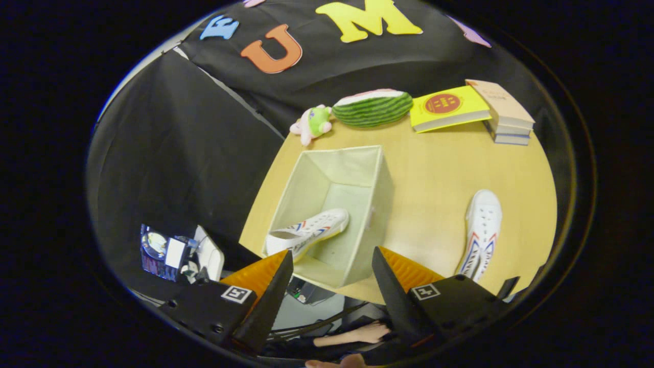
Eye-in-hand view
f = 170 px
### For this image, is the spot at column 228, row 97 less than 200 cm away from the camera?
Yep.

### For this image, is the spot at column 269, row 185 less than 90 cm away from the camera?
Yep.

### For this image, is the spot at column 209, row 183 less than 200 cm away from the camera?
Yep.

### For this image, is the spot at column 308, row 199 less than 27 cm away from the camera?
Nope.

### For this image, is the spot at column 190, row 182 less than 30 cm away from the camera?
Nope.

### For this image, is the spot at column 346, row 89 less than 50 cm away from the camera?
Nope.

